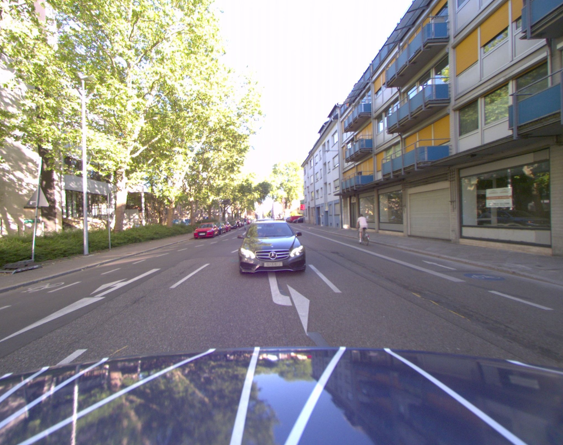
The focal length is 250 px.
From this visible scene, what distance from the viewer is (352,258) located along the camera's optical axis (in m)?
10.4

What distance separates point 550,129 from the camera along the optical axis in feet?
22.9

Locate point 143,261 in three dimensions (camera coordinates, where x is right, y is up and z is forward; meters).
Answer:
(-6.17, -1.75, 10.71)

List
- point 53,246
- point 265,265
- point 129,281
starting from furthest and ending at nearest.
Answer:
point 53,246
point 129,281
point 265,265

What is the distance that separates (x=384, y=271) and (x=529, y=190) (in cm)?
1495

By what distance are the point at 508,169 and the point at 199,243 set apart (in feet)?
55.4

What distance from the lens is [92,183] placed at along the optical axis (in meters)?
29.6

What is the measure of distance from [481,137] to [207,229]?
1906 cm

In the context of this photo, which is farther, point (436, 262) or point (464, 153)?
point (464, 153)

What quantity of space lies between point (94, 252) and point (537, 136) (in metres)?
17.6

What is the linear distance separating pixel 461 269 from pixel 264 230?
6193mm

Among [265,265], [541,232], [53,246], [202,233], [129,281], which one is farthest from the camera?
[202,233]

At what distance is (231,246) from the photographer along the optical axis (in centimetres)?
1512

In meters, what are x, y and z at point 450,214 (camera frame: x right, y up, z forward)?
(7.82, 0.36, 12.67)

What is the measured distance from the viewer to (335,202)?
31.5 meters

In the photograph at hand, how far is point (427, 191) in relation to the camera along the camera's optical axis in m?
14.2

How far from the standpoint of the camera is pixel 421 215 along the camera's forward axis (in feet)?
48.7

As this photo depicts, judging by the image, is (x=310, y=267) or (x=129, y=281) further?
(x=310, y=267)

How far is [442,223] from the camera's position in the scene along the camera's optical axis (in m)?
13.2

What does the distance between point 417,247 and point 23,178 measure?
24869 millimetres

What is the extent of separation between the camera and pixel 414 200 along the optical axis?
15459 millimetres

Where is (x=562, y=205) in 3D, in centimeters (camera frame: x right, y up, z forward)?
(800, 49, 808)

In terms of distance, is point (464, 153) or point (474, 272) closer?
point (474, 272)
